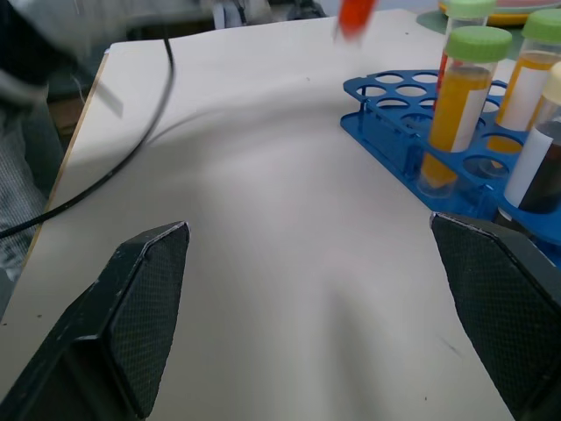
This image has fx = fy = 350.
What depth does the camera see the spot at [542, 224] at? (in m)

Approximately 0.183 metres.

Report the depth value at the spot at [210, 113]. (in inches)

Approximately 15.0 inches.

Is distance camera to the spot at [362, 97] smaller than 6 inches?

No.

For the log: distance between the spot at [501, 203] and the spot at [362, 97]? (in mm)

Approximately 159 millimetres.

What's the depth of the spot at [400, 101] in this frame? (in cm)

Approximately 31.3 centimetres.

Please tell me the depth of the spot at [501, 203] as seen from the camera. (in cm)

Approximately 19.9 centimetres.

